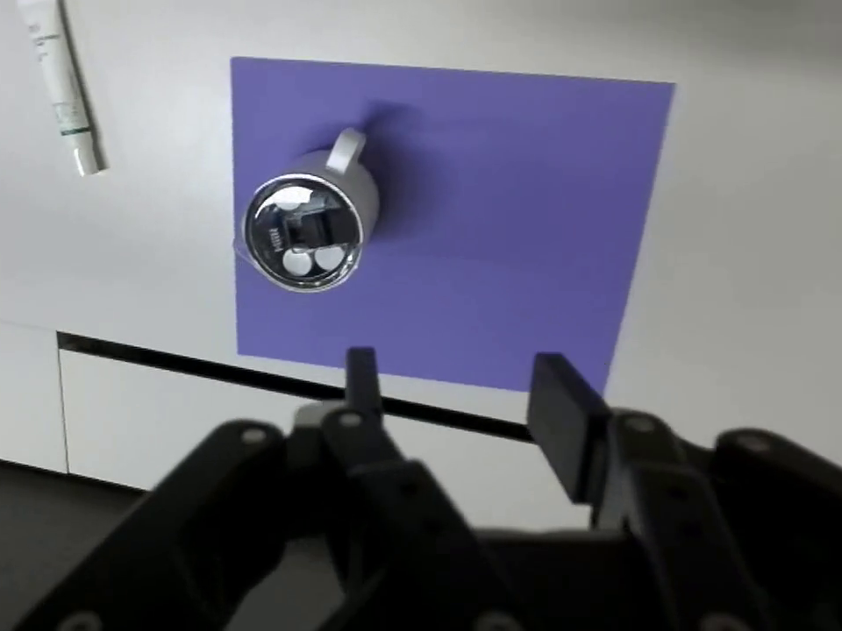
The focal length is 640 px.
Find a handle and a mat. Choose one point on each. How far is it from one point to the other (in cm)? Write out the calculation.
Handle: at (346, 150), depth ≈ 42.7 cm
Mat: at (479, 288), depth ≈ 53.3 cm
Difference in the image plane ≈ 14.1 cm
Depth difference = 53.3 − 42.7 = 10.6 cm
Total distance = √(difference in the image plane² + depth difference²) = √(14.1² + 10.6²) = 17.6 cm
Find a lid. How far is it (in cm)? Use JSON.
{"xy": [306, 229], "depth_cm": 43.8}
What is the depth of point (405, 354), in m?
0.568
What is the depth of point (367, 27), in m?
0.468
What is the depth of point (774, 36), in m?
0.427
